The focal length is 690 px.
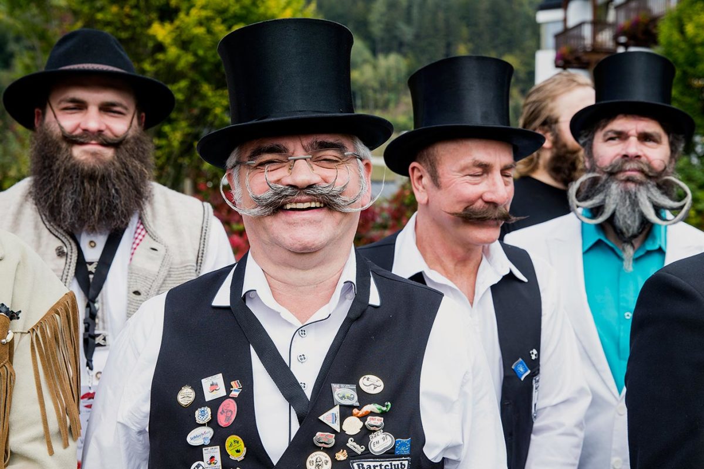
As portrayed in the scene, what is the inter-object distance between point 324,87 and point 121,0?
735 centimetres

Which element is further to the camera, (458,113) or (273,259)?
(458,113)

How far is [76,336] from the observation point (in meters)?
2.21

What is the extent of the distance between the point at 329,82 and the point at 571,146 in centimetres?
227

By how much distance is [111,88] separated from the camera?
3248mm

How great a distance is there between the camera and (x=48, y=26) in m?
9.54

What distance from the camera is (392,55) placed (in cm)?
4550

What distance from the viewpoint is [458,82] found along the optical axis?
119 inches

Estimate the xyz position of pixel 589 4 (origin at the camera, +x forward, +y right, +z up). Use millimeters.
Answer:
(25953, 8930, 8643)

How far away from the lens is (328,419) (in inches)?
78.1

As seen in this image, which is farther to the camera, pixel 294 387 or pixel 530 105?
pixel 530 105

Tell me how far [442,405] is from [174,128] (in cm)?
724

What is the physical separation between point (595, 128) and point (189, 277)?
2.13 meters

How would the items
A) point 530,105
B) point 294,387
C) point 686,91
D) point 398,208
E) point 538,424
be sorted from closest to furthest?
point 294,387, point 538,424, point 530,105, point 398,208, point 686,91

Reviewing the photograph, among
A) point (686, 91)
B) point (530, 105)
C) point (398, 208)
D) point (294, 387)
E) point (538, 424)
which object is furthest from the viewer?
point (686, 91)

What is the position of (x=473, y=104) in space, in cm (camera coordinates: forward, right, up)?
(296, 52, 56)

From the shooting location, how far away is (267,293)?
2162 millimetres

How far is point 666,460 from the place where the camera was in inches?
70.4

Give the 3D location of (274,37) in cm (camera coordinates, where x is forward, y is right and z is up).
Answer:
(218, -25, 63)

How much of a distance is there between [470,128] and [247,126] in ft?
3.60

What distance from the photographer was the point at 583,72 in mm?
23828

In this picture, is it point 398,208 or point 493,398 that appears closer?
point 493,398

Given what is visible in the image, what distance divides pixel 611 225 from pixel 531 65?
42745 mm
